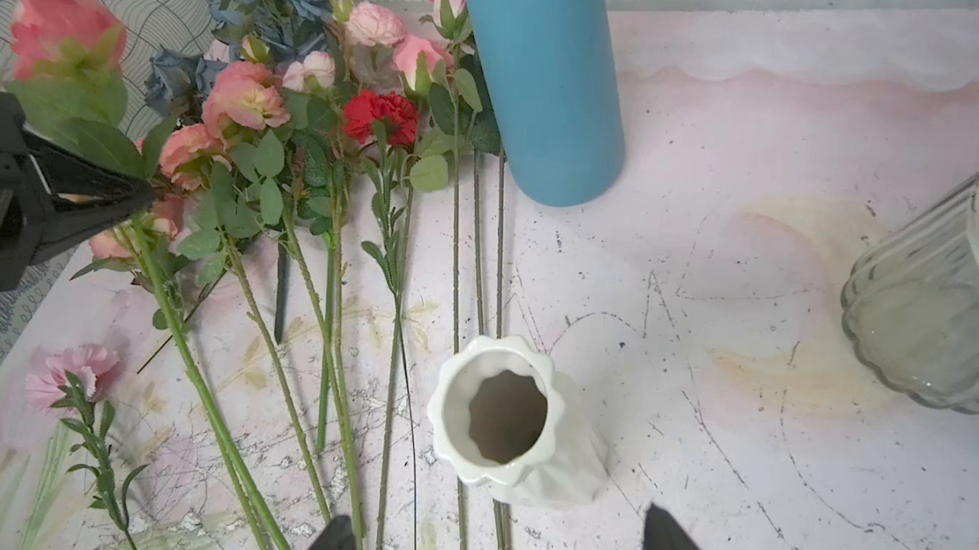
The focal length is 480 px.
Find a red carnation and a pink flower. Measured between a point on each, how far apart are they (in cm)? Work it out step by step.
Red carnation: at (369, 107), depth ≈ 43.5 cm
Pink flower: at (374, 25), depth ≈ 46.4 cm
Gap across the image ≈ 8.5 cm
Depth gap = 46.4 − 43.5 = 2.9 cm
Straight-line distance = √(gap across the image² + depth gap²) = √(8.5² + 2.9²) = 9.0 cm
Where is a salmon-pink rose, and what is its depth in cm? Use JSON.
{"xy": [412, 49], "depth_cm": 46.8}
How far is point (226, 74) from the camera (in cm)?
47.0
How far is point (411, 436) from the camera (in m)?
0.364
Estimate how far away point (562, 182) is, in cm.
37.3
